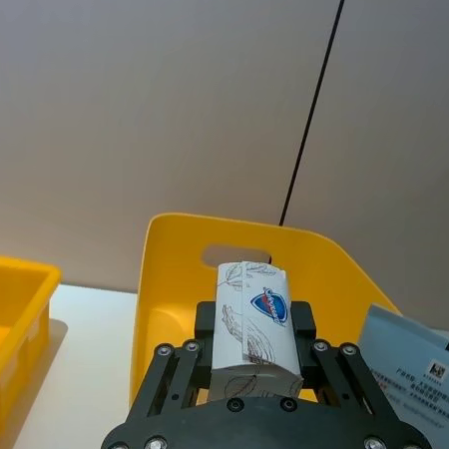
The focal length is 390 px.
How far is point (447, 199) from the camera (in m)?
0.451
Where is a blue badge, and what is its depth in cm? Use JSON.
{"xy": [269, 302], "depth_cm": 16.4}
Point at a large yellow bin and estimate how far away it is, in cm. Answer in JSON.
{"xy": [326, 278], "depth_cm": 42.6}
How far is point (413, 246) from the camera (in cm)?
47.6
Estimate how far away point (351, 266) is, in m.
0.387
